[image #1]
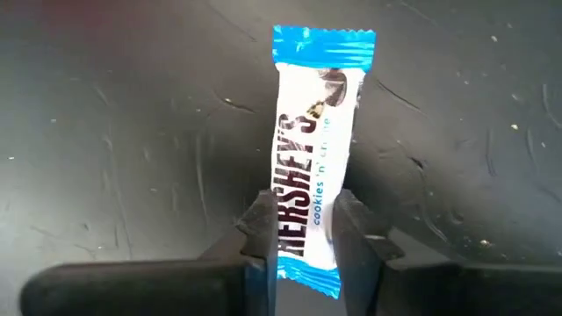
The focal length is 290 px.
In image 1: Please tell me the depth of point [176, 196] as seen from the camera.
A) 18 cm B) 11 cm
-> B)
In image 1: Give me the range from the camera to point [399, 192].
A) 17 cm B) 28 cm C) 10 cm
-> C)
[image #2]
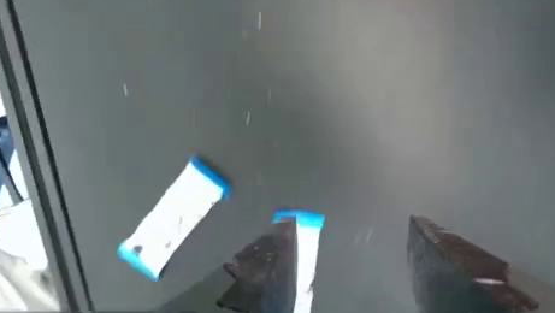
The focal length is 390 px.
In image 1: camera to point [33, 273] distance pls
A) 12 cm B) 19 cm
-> A)
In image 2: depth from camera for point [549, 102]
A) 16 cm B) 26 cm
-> B)
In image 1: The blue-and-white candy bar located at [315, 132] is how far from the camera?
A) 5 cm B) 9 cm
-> B)
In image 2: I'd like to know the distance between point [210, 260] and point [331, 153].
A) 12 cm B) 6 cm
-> A)
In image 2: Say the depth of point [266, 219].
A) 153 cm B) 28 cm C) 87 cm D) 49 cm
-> B)
